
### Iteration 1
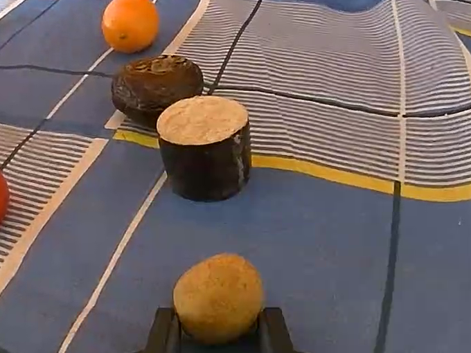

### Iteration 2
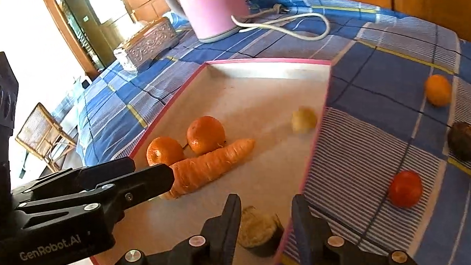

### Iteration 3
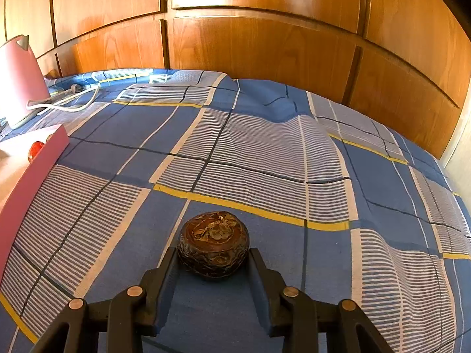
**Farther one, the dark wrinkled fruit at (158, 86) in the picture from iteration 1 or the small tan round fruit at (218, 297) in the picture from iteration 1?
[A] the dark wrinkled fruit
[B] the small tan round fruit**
[A] the dark wrinkled fruit

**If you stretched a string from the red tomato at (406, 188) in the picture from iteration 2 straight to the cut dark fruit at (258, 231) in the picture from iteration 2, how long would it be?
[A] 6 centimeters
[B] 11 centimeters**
[B] 11 centimeters

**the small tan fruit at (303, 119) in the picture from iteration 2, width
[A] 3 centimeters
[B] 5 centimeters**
[A] 3 centimeters

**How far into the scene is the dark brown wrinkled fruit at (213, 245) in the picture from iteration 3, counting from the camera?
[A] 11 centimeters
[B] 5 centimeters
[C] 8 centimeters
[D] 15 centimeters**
[A] 11 centimeters

